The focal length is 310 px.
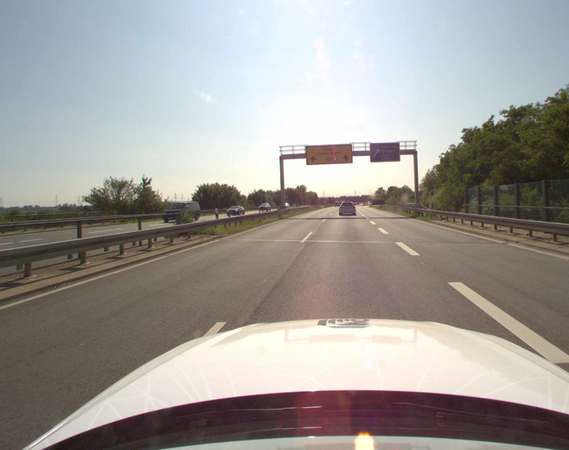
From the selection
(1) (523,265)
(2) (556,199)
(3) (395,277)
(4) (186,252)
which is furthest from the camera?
(2) (556,199)

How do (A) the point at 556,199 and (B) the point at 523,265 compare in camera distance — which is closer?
(B) the point at 523,265

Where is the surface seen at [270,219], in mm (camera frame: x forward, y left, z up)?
(25479, 953, 483)

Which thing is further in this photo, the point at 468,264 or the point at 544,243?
the point at 544,243

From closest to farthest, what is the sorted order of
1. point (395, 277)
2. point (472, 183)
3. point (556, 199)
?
point (395, 277)
point (556, 199)
point (472, 183)

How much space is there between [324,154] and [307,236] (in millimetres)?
22515

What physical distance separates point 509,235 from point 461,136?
1432 inches

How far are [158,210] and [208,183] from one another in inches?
669

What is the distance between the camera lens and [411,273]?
6.24m

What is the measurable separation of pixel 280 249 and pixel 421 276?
17.3ft

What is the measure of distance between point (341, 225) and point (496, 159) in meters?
16.1

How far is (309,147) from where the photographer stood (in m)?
35.0

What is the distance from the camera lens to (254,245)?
11.8 metres

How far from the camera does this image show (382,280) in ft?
19.3

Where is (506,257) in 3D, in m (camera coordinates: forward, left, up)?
(7.39, -5.73, -0.87)

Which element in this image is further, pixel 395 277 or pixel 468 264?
pixel 468 264

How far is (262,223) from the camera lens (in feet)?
74.9

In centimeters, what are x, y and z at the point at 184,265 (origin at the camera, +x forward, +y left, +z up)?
(844, 236, -96)

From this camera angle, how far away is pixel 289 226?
20.0 metres

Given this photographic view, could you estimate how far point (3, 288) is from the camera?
21.6ft

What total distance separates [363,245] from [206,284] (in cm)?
605

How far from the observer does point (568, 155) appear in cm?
1742

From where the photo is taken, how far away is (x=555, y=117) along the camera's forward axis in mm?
20475
